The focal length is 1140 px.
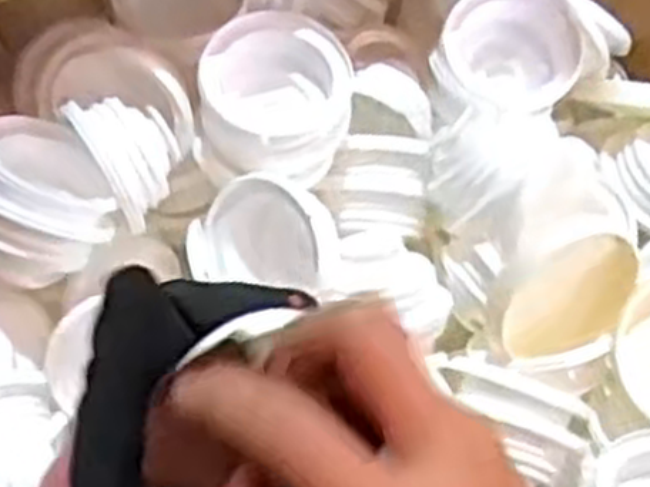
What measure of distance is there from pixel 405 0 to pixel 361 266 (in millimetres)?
265

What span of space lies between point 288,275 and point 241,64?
10.7 cm

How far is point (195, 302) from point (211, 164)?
0.24m

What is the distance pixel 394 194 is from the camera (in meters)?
0.60

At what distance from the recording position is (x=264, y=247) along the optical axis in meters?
0.57

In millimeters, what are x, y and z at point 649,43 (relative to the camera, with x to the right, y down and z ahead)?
(188, -116, 683)

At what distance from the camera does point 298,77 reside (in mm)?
577

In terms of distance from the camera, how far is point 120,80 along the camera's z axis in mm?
577

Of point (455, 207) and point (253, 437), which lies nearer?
point (253, 437)

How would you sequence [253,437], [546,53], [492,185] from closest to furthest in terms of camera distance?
1. [253,437]
2. [492,185]
3. [546,53]

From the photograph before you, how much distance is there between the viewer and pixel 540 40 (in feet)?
2.04

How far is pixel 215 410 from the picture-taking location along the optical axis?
28.5 cm

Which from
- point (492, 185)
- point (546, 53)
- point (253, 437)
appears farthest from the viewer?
point (546, 53)

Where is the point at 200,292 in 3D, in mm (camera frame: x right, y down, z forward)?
(-39, 15, 356)

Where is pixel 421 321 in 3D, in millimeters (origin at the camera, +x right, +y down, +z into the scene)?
(48, 39, 570)

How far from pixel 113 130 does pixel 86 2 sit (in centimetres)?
17.6

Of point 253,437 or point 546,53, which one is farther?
point 546,53

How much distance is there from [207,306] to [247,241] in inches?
8.42

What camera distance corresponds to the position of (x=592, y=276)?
54.7cm

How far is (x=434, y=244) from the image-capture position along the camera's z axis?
61.1 centimetres

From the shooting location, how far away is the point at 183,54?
1.946 ft

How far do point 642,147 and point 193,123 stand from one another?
24.4 cm
